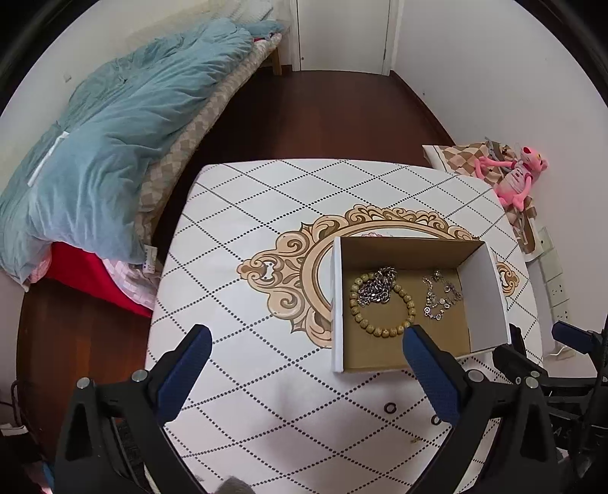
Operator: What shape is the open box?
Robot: The open box is rectangular.
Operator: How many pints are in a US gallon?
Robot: 8 pints
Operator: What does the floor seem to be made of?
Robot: Dark reddish-brown wood
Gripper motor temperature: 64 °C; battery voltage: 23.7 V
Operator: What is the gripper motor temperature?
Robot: 64 °C
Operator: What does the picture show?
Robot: A bedroom seen from above a table with a patterned cover, where an open box holds jewelry, with a bed on the left and a pink stuffed toy on the right.
Operator: depth from camera for the open cardboard box at pixel x=483, y=300
Robot: I'd say 20.8 cm.
